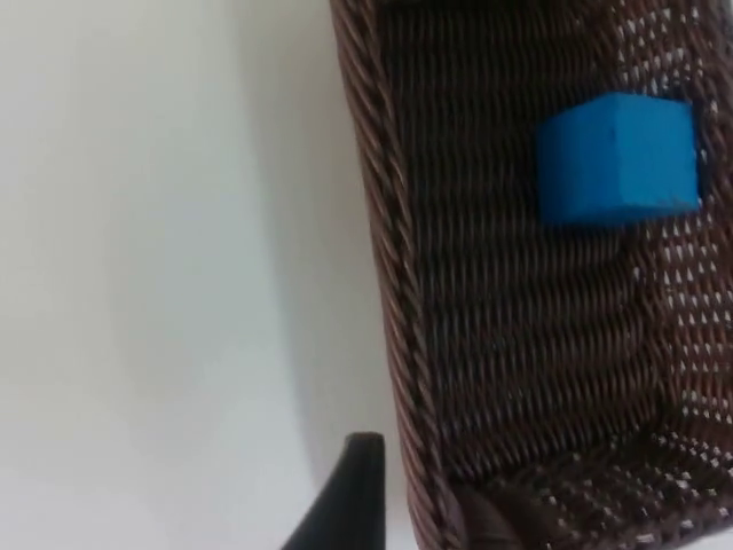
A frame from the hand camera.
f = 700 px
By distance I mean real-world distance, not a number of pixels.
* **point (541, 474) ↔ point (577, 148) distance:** 14.8 cm
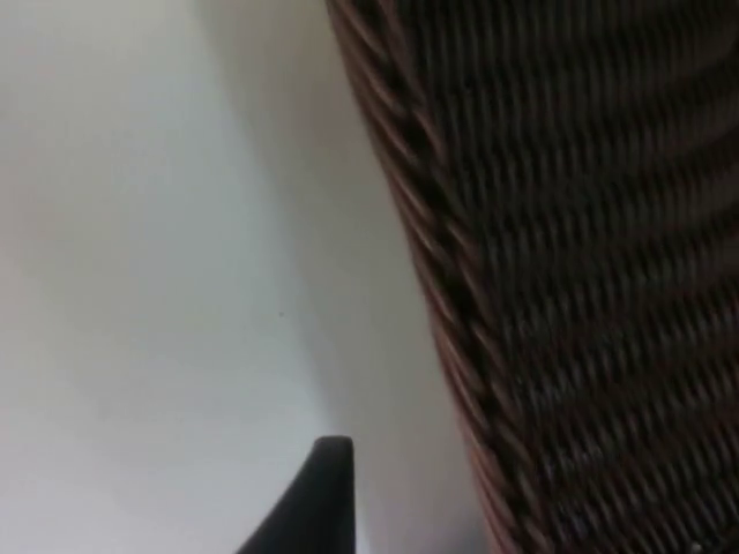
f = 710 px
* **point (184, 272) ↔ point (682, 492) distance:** 18.5 cm
